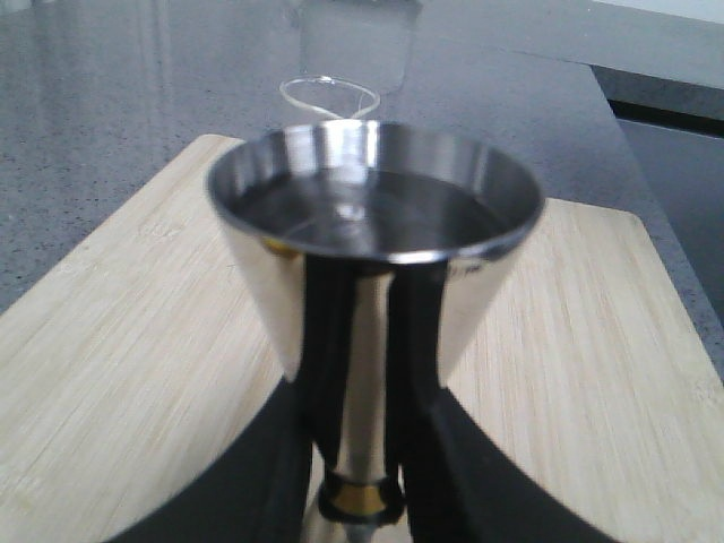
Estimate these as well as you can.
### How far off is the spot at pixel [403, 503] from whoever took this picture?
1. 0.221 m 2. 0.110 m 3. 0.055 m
2. 0.110 m

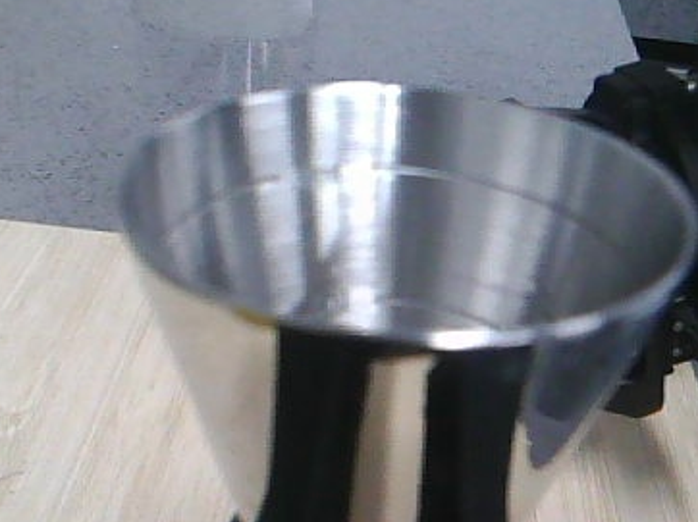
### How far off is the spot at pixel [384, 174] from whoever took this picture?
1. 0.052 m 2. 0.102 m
2. 0.102 m

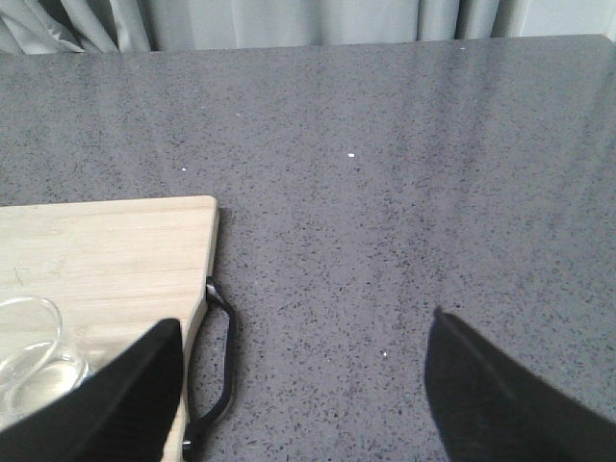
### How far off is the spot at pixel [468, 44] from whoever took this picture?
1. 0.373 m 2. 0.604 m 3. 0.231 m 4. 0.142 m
2. 0.604 m

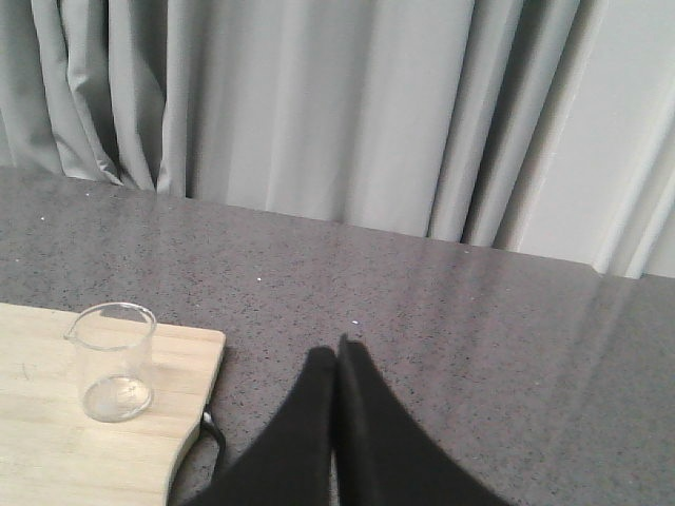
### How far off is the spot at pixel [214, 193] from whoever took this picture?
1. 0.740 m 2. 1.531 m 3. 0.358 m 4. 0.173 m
1. 0.740 m

